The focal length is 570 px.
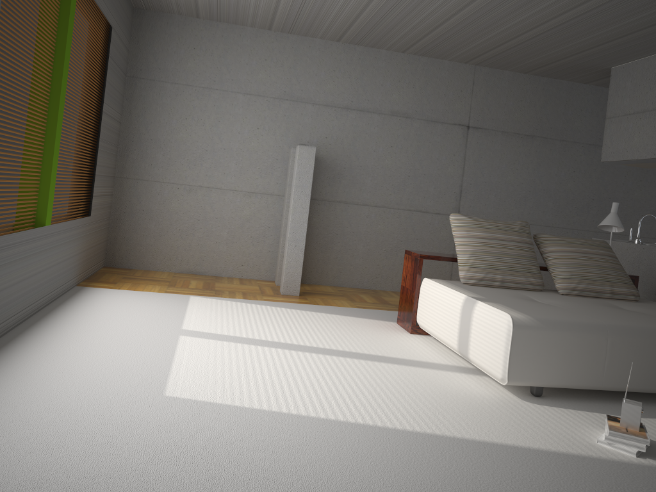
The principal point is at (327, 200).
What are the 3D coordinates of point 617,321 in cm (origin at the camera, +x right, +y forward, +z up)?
(194, 379, -81)

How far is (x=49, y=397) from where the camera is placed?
2.74 m

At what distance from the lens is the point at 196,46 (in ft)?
22.9

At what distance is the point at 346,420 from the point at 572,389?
1900mm

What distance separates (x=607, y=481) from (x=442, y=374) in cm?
145

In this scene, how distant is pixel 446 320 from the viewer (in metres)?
4.39

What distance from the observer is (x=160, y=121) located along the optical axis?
22.7 ft

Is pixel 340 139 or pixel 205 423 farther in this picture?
pixel 340 139

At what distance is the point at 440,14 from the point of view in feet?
19.2

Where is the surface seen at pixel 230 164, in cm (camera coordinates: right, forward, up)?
(-122, 708, 45)

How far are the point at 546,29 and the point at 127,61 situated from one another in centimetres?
476

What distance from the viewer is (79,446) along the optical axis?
2282 millimetres

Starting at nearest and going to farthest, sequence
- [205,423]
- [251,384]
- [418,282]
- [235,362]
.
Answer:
[205,423] < [251,384] < [235,362] < [418,282]

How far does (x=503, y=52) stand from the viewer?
6916mm

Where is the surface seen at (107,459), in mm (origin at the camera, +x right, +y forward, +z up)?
(-859, 2210, -1008)

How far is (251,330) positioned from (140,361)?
121 centimetres

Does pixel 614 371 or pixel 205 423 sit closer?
pixel 205 423

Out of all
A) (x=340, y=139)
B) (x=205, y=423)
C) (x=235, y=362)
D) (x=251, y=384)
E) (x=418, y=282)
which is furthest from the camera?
(x=340, y=139)

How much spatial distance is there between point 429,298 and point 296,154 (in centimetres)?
239

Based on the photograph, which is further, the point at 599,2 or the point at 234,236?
the point at 234,236

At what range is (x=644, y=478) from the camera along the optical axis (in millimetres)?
2591

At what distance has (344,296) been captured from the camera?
6.67 metres

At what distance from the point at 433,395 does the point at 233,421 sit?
1314mm
